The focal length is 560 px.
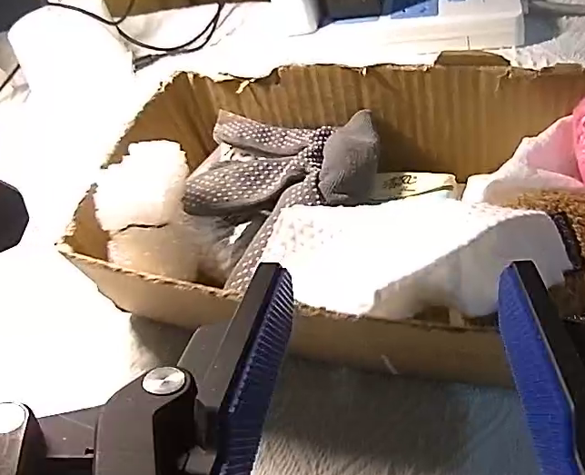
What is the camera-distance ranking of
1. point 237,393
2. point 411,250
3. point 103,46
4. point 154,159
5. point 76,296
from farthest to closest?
point 103,46
point 76,296
point 154,159
point 411,250
point 237,393

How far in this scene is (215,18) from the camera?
0.454m

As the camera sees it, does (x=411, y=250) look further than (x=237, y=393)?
Yes

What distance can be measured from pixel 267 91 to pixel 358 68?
53mm

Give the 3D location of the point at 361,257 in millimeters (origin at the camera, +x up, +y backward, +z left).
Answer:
(-7, -188, -23)

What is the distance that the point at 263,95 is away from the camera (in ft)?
0.948

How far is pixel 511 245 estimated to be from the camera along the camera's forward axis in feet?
0.554

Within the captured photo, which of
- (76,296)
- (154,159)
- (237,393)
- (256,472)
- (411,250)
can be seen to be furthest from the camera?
(76,296)

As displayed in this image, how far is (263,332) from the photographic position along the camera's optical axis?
103 millimetres

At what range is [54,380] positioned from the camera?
272mm

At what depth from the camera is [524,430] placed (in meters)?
0.195

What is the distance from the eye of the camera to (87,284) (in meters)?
0.309

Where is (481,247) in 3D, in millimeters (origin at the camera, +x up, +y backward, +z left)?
(-4, -165, -57)

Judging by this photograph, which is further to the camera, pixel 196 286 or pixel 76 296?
pixel 76 296

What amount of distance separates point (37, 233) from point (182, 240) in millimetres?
159

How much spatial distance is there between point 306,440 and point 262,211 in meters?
0.104

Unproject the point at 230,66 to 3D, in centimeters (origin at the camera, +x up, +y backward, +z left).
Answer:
(13.0, -41.9, 5.1)

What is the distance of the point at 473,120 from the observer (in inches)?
9.83

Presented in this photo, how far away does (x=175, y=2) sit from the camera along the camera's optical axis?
2.006ft

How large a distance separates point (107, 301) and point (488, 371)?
20.2 centimetres

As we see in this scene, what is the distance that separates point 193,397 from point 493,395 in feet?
0.526

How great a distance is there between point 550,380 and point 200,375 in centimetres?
5.6

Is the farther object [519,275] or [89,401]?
[89,401]
